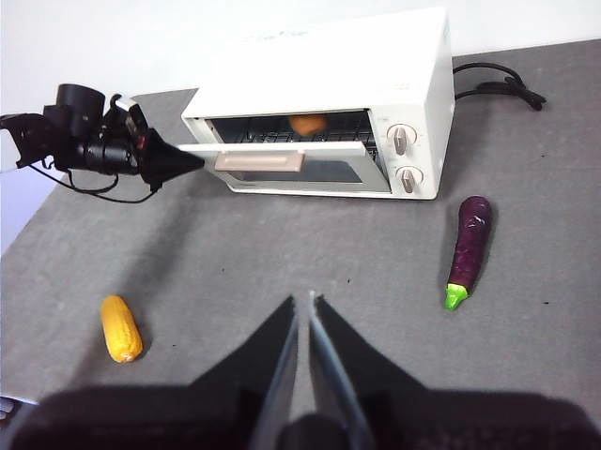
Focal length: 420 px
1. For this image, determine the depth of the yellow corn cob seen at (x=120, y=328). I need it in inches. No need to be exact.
Maybe 25in.
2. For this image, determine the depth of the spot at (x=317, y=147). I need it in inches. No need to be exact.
Maybe 22in.
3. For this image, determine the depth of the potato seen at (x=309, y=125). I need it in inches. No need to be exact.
Maybe 24in.
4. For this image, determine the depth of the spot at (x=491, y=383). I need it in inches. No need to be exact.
Maybe 19in.
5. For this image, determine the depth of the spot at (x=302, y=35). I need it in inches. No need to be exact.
Maybe 26in.
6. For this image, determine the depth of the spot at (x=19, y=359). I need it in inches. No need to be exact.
Maybe 27in.
